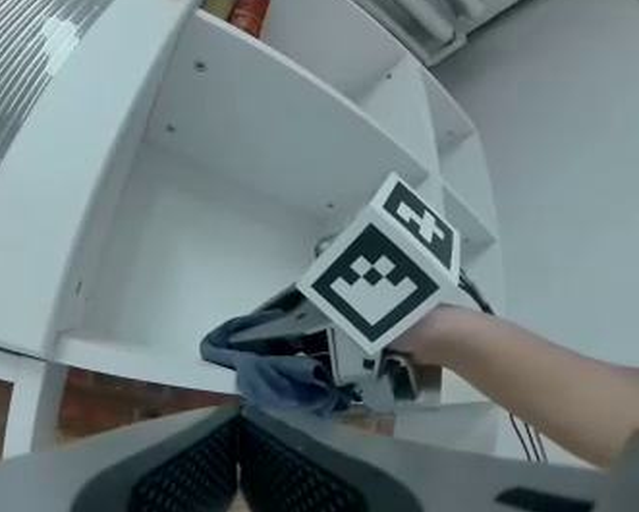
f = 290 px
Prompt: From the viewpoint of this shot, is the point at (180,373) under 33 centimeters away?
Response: Yes.

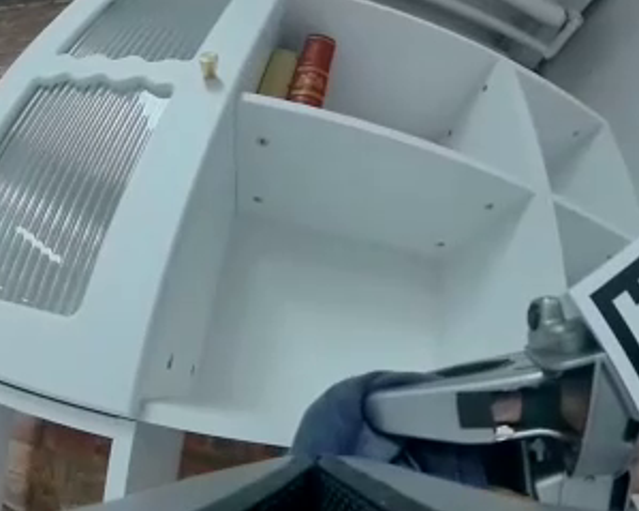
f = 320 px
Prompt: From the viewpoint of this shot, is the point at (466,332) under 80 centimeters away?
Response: Yes.

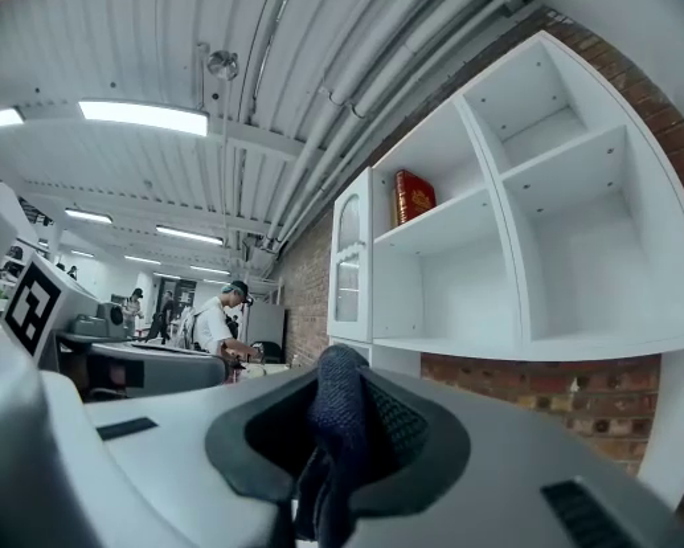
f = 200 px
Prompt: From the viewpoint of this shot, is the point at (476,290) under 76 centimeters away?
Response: Yes.

